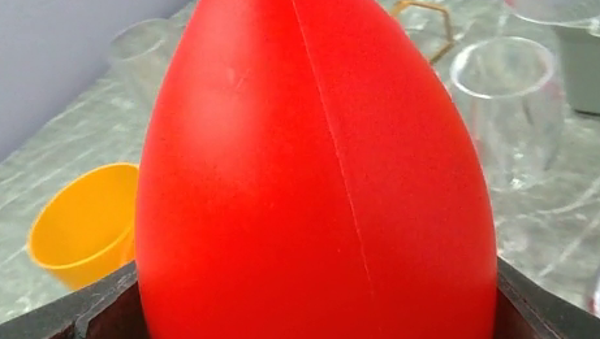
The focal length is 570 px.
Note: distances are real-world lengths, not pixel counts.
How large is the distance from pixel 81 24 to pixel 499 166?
0.717m

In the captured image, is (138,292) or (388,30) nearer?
(388,30)

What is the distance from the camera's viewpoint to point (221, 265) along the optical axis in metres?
0.085

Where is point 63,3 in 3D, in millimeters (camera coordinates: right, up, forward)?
(-335, 237, 837)

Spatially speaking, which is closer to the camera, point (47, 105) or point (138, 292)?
point (138, 292)

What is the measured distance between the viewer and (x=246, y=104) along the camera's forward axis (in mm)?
82

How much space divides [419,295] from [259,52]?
0.143ft

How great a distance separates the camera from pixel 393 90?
8.5 cm

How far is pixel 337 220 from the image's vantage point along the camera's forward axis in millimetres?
81

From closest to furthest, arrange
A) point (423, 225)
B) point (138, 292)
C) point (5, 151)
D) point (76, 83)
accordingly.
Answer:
point (423, 225) → point (138, 292) → point (5, 151) → point (76, 83)

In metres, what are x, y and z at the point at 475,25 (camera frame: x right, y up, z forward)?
(0.214, 0.175, 0.674)

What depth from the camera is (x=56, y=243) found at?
0.381 m

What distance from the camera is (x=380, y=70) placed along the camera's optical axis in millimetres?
85

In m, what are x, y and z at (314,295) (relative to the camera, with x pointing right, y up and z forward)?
(0.002, -0.019, 0.083)

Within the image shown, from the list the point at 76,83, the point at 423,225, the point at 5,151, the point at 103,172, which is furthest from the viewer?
the point at 76,83

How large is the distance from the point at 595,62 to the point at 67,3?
0.712m

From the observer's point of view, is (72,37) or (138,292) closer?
(138,292)

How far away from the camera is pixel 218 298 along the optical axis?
87 mm

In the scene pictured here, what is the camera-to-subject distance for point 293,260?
0.271 ft

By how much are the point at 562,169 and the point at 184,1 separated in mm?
739

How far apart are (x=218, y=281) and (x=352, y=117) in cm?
3.2

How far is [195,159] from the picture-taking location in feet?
0.278
